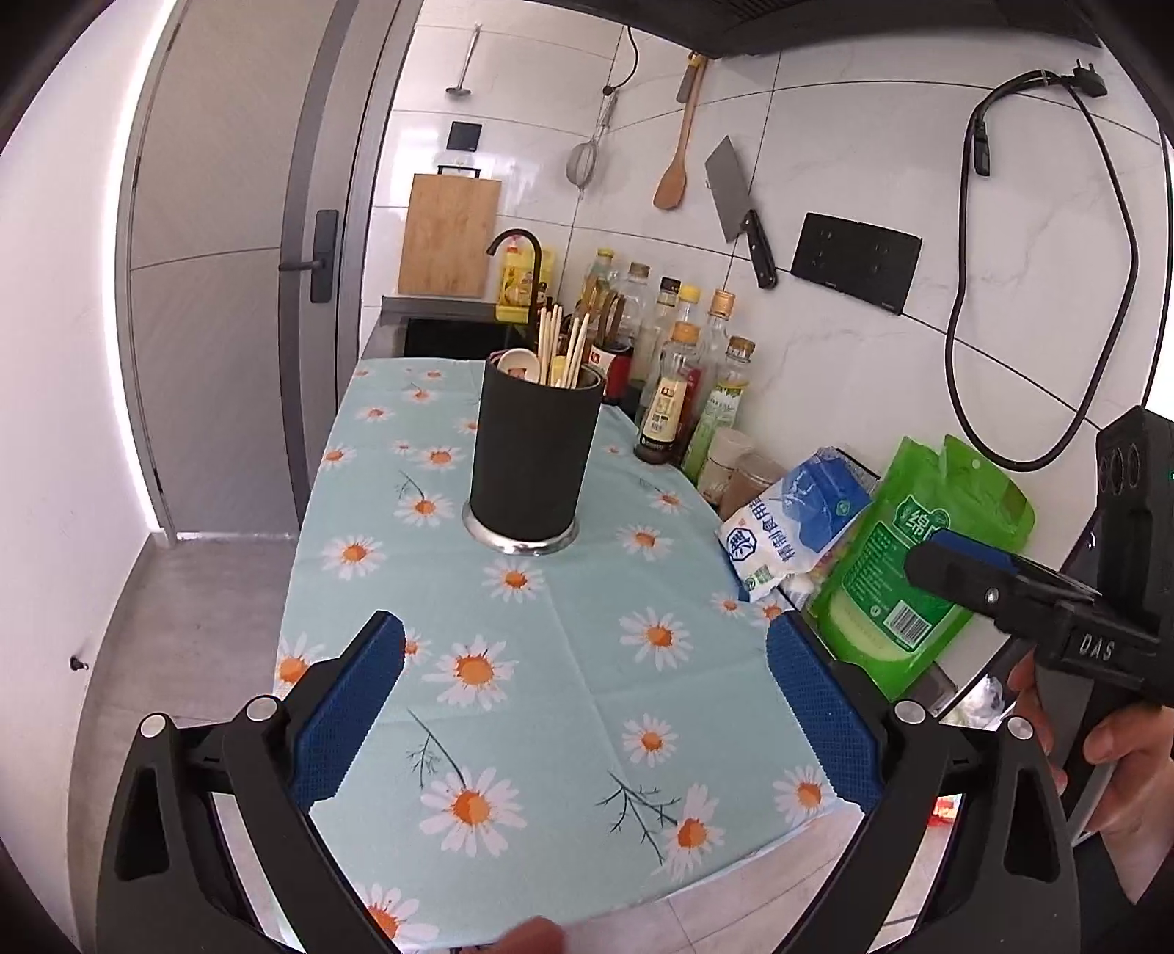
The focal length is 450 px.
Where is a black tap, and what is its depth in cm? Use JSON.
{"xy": [495, 243], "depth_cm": 99.2}
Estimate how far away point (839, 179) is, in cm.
38.9
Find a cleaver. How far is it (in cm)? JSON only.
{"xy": [727, 183], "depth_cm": 55.7}
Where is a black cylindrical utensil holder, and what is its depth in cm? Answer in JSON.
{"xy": [536, 432], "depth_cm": 36.5}
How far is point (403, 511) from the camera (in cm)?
43.3
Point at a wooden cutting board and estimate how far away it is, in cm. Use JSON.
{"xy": [450, 210], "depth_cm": 104.7}
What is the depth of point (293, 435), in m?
1.274
